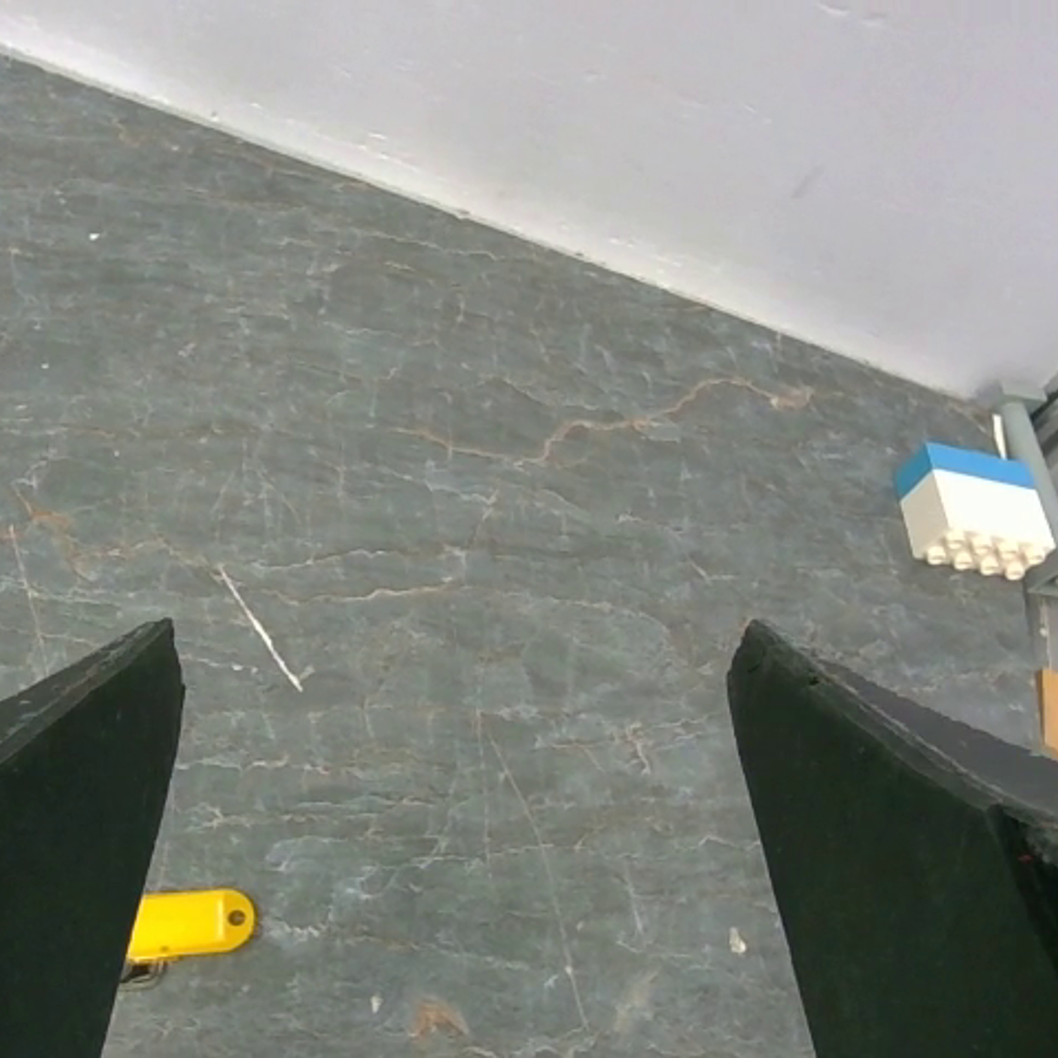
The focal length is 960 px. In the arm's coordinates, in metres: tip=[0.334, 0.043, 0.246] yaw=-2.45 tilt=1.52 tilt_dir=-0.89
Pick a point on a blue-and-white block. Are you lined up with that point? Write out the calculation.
Blue-and-white block: pixel (979, 530)
Where the gripper would land if lowered straight down: (311, 964)
Error right in the picture ≈ 0.322 m
Error up in the picture ≈ 0.216 m
Picture right, in the arm's axes = (cos(yaw), sin(yaw)) = (cos(-2.45), sin(-2.45)) = (-0.770, -0.638)
Picture up, in the arm's axes = (-sin(yaw), cos(yaw)) = (0.638, -0.770)
Move = error right · picture right + error up · picture up = 0.322 · (-0.770, -0.638) + 0.216 · (0.638, -0.770) = (-0.110, -0.372) m
Goal = tip + move = (0.334, 0.043) + (-0.110, -0.372) = (0.224, -0.329) m
Distance to move = √((-0.110)² + (-0.372)²) = 0.388 m
Lined up (within 0.02 m)? 0.388 ≥ 0.02, so no
